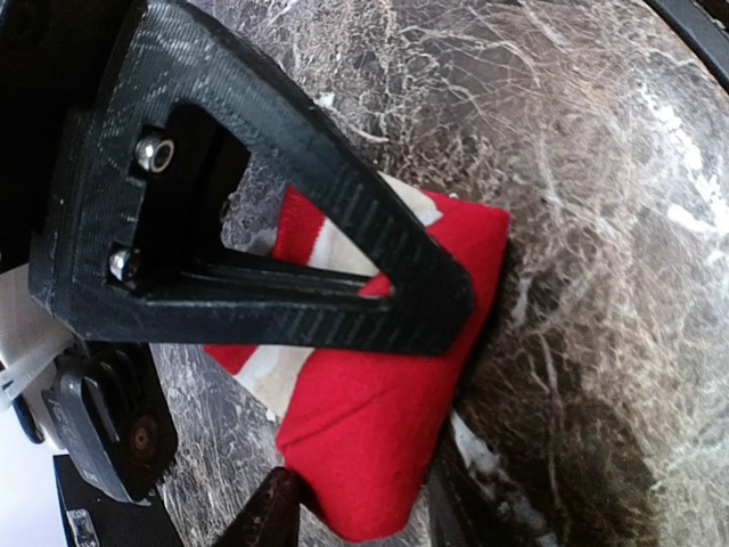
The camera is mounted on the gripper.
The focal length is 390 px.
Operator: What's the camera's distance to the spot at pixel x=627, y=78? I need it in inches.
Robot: 2.7in.
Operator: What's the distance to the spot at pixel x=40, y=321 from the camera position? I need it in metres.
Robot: 0.091m.
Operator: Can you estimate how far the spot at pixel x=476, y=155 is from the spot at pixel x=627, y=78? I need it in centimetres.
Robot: 4.5cm.
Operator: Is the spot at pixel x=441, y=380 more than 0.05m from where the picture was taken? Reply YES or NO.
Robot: YES.
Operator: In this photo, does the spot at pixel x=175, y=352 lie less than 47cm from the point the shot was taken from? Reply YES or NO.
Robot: YES.
